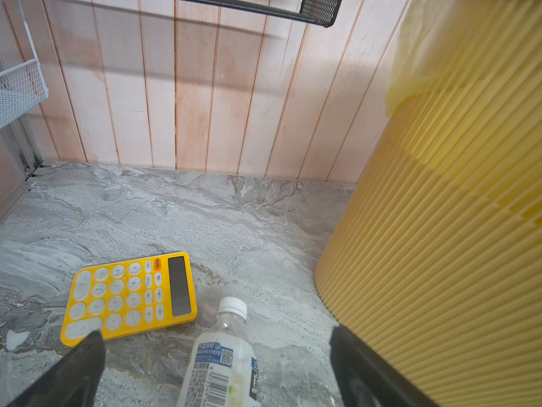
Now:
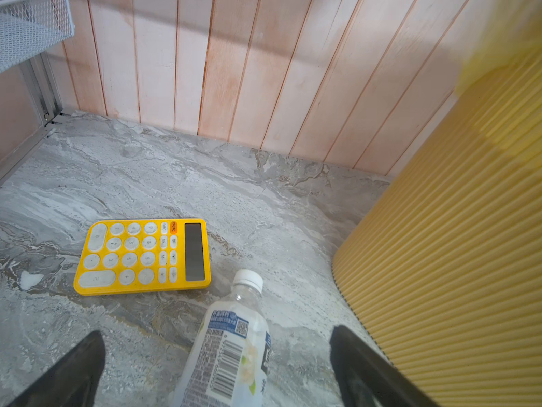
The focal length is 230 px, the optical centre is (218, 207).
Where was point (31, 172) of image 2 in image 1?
[13, 229]
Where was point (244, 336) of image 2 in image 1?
[229, 365]
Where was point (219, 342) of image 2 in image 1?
[205, 375]
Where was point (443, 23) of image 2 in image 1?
[378, 49]
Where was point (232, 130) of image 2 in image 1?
[208, 160]
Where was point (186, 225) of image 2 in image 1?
[170, 260]
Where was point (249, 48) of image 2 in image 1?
[213, 87]
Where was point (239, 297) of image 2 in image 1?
[225, 325]
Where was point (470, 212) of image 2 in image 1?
[412, 219]
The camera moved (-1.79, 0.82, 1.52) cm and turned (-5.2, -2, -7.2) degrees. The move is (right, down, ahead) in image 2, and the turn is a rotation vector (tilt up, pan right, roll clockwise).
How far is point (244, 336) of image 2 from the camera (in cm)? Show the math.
Same point in image 1: (229, 365)
Lens distortion: small, but non-square pixels can throw off triangulation
Depth by eye ≈ 17.5 cm
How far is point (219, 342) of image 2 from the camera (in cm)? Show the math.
Same point in image 1: (205, 375)
Lens distortion: small, but non-square pixels can throw off triangulation
Depth by eye ≈ 17.3 cm
